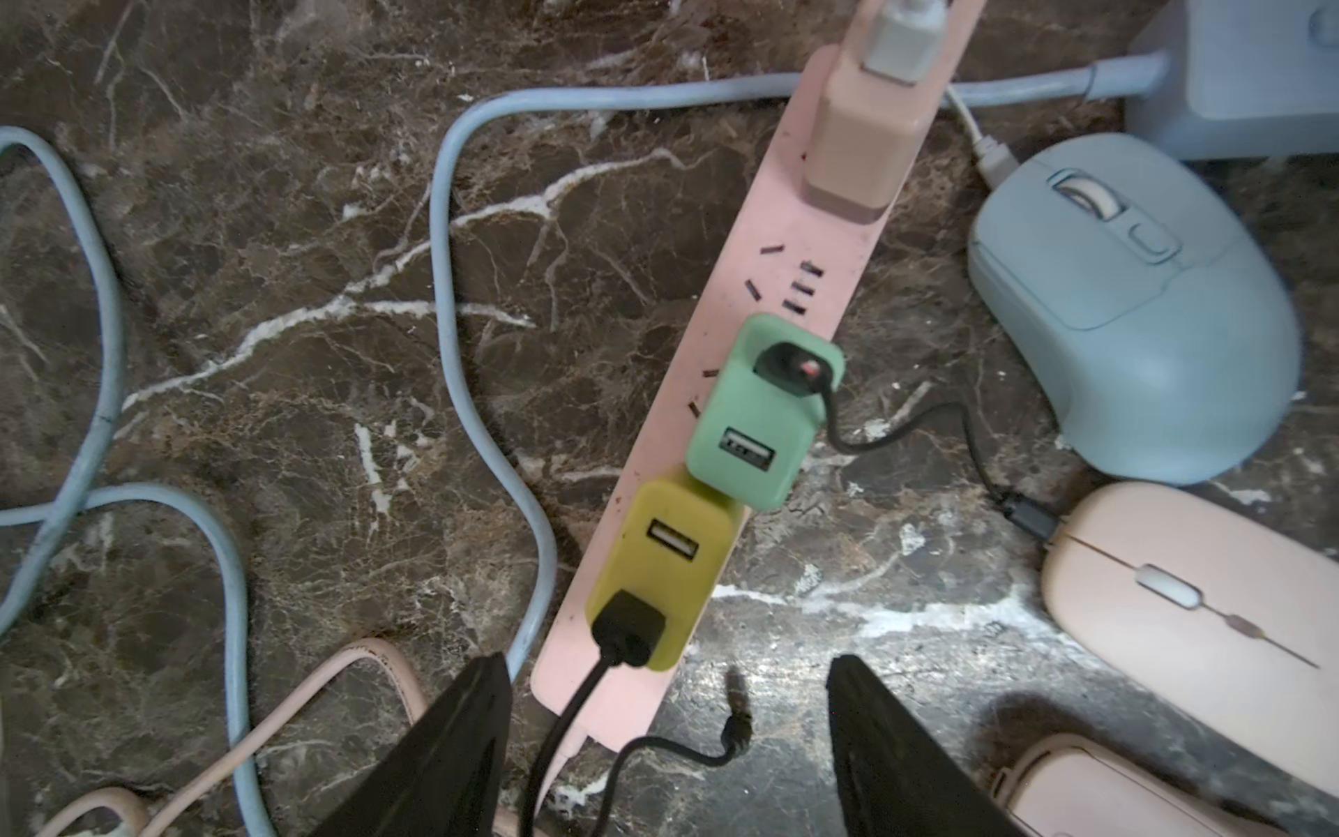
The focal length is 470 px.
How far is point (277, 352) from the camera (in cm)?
21.5
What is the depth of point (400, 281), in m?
0.206
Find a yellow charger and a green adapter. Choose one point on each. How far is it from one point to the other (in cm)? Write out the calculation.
Yellow charger: at (681, 524), depth ≈ 10.9 cm
Green adapter: at (760, 420), depth ≈ 10.7 cm
Offset in the image plane ≈ 2.9 cm
Depth offset = 10.9 - 10.7 = 0.2 cm
Straight-line distance = √(offset in the image plane² + depth offset²) = √(2.9² + 0.2²) = 2.9 cm
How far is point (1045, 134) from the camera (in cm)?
16.7
